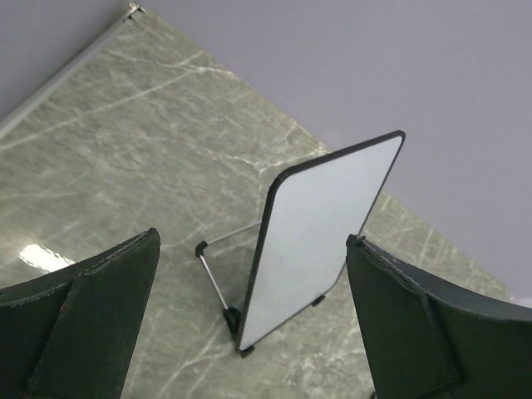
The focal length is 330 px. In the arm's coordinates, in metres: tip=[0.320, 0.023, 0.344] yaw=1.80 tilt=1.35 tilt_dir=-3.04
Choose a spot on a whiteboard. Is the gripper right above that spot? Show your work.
Whiteboard: pixel (320, 201)
Spot straight below the gripper: (128, 309)
Offset right in the picture: about 0.130 m
Offset up in the picture: about 0.093 m
Picture right, in the arm's axes = (cos(yaw), sin(yaw)) = (cos(1.80), sin(1.80)) = (-0.227, 0.974)
Picture up, in the arm's axes = (-sin(yaw), cos(yaw)) = (-0.974, -0.227)
Move = offset right * picture right + offset up * picture up = 0.130 * (-0.227, 0.974) + 0.093 * (-0.974, -0.227) = (-0.120, 0.106) m
Goal = tip + move = (0.320, 0.023) + (-0.120, 0.106) = (0.200, 0.129) m
Distance to move = sqrt((-0.120)^2 + 0.106^2) = 0.160 m
Lined up (within 0.02 m)? 0.160 >= 0.02, so no
